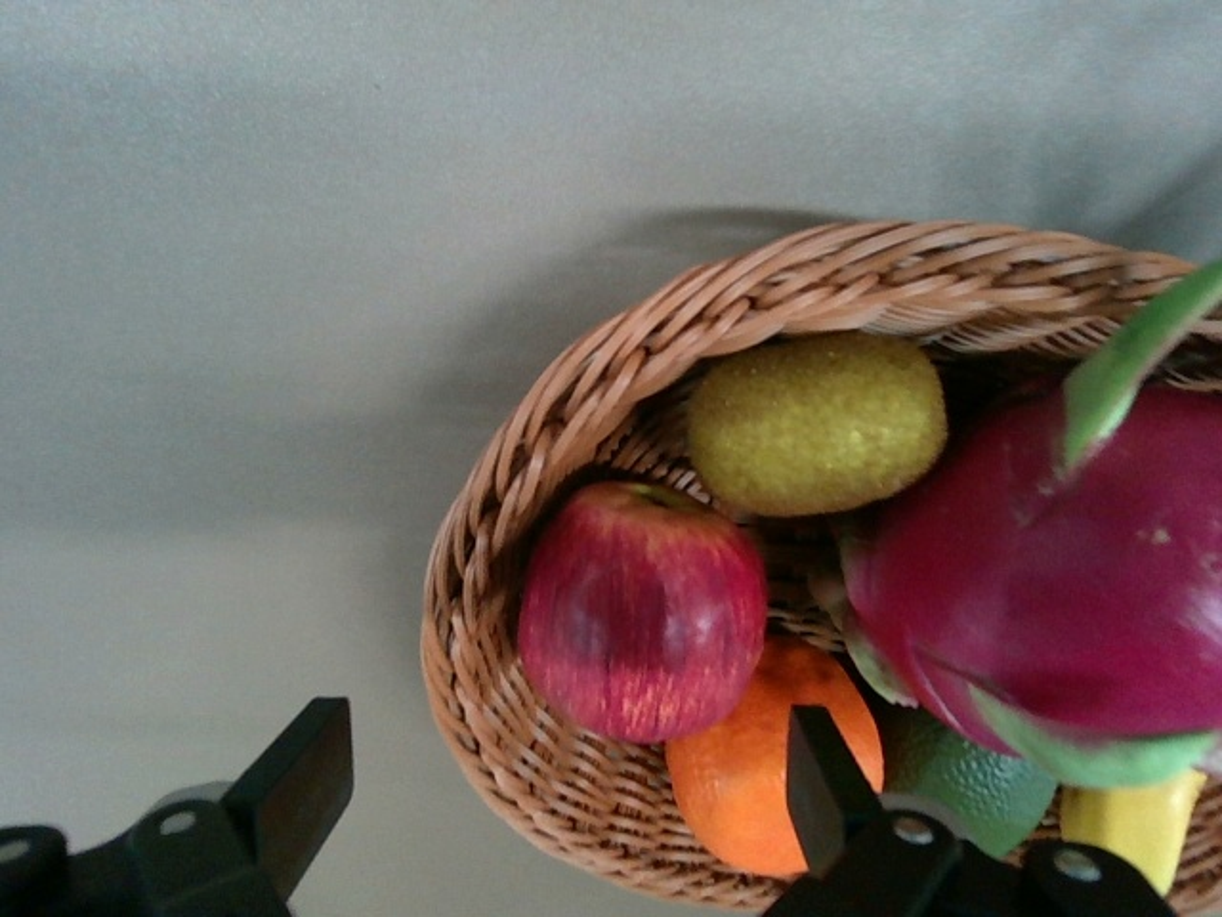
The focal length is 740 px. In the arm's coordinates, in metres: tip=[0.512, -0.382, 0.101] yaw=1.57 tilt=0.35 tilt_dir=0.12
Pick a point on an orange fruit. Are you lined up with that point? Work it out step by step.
Orange fruit: pixel (764, 776)
Spot straight below the gripper: (571, 665)
Error right in the image ≈ 0.055 m
Error up in the image ≈ -0.052 m
Image right, in the arm's axes = (cos(yaw), sin(yaw)) = (cos(1.57), sin(1.57)) = (0.001, 1.000)
Image up, in the arm's axes = (-sin(yaw), cos(yaw)) = (-1.000, 0.001)
Move = error right · image right + error up · image up = 0.055 · (0.001, 1.000) + (-0.052) · (-1.000, 0.001) = (0.052, 0.055) m
Target = tip + move = (0.512, -0.382) + (0.052, 0.055) = (0.564, -0.327) m
Distance to move = √(0.052² + 0.055²) = 0.076 m
Lined up (within 0.02 m)? 0.076 ≥ 0.02, so no
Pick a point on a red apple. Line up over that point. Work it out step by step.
Red apple: pixel (642, 610)
Spot straight below the gripper: (571, 665)
Error right in the image ≈ 0.018 m
Error up in the image ≈ 0.016 m
Image right, in the arm's axes = (cos(yaw), sin(yaw)) = (cos(1.57), sin(1.57)) = (0.001, 1.000)
Image up, in the arm's axes = (-sin(yaw), cos(yaw)) = (-1.000, 0.001)
Move = error right · image right + error up · image up = 0.018 · (0.001, 1.000) + 0.016 · (-1.000, 0.001) = (-0.016, 0.018) m
Target = tip + move = (0.512, -0.382) + (-0.016, 0.018) = (0.496, -0.364) m
Distance to move = √((-0.016)² + 0.018²) = 0.024 m
Lined up already (within 0.02 m)? 0.024 ≥ 0.02, so no
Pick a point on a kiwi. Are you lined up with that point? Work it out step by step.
Kiwi: pixel (818, 423)
Spot straight below the gripper: (571, 665)
Error right in the image ≈ 0.062 m
Error up in the image ≈ 0.059 m
Image right, in the arm's axes = (cos(yaw), sin(yaw)) = (cos(1.57), sin(1.57)) = (0.001, 1.000)
Image up, in the arm's axes = (-sin(yaw), cos(yaw)) = (-1.000, 0.001)
Move = error right · image right + error up · image up = 0.062 · (0.001, 1.000) + 0.059 · (-1.000, 0.001) = (-0.059, 0.062) m
Target = tip + move = (0.512, -0.382) + (-0.059, 0.062) = (0.453, -0.320) m
Distance to move = √((-0.059)² + 0.062²) = 0.086 m
Lined up (within 0.02 m)? 0.086 ≥ 0.02, so no
